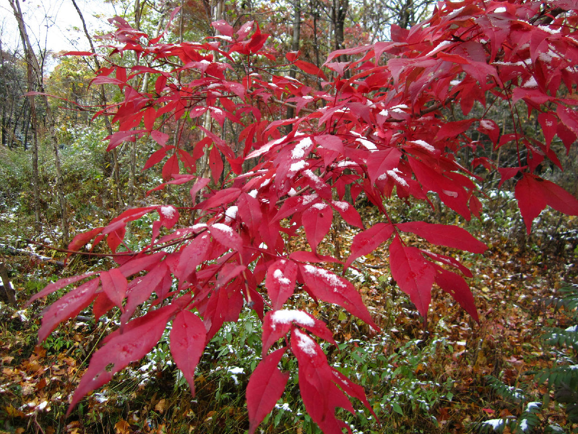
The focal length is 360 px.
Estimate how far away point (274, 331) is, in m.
0.27
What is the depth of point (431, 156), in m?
0.37
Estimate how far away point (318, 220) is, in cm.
33.9
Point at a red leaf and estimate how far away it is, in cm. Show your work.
Position in the image: (121, 352)
Edge pixels: (66, 412), (173, 308)
Span in the image = √((173 - 66)² + (412 - 308)²) = 149 px
True span ≈ 11.0 cm
Distance = focal length × true span / span in the image = 360 × 11.0 / 149 = 26.6 cm
